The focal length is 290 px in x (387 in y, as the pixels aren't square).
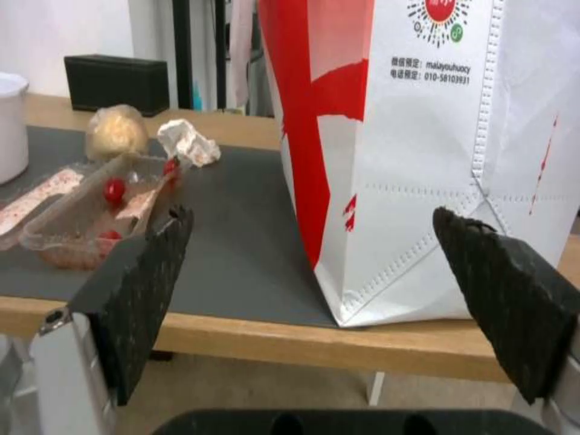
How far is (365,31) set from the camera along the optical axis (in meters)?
0.203

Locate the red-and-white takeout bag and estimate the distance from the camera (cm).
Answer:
(435, 150), 21.9 cm

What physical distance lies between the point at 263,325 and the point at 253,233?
12.9 centimetres

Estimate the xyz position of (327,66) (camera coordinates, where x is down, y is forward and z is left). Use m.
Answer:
(-0.085, 0.223, -0.028)

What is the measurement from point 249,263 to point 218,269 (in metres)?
0.034

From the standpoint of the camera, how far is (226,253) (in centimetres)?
33.8

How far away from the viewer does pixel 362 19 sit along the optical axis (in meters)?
0.201

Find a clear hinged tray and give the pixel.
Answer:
(90, 212)

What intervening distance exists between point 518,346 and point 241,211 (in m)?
0.358

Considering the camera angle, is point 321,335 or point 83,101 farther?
point 83,101

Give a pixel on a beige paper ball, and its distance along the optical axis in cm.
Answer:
(116,131), 46.6 cm

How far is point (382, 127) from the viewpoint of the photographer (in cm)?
21.7

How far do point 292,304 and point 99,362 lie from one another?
0.217 metres

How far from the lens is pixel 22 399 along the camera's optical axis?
6.3cm

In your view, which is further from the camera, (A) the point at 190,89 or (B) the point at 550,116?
(A) the point at 190,89

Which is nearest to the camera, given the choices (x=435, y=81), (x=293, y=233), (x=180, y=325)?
(x=435, y=81)

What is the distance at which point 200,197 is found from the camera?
0.435m

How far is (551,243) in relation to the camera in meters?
0.247

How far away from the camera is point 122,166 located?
0.416m

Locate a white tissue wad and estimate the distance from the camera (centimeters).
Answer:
[188, 143], 49.0 centimeters

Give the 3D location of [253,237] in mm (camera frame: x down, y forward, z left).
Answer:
(20, 369, 46)
